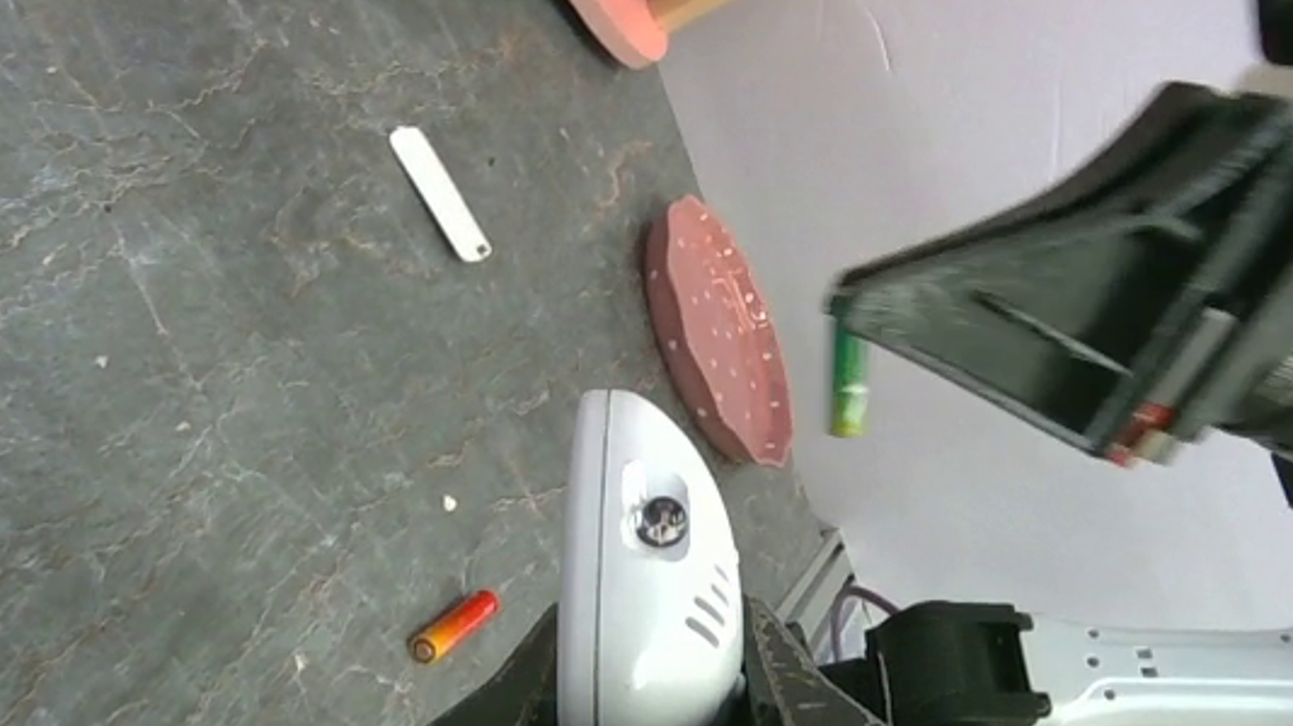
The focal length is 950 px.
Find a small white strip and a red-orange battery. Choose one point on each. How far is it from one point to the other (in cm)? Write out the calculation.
Small white strip: pixel (420, 158), depth ≈ 40.0 cm
Red-orange battery: pixel (478, 606), depth ≈ 34.1 cm
Gap across the image ≈ 18.6 cm
Depth gap = 40.0 - 34.1 = 5.9 cm
Total distance = √(gap across the image² + depth gap²) = √(18.6² + 5.9²) = 19.5 cm
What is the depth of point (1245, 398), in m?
0.27
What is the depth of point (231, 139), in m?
0.31
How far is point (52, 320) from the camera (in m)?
0.23
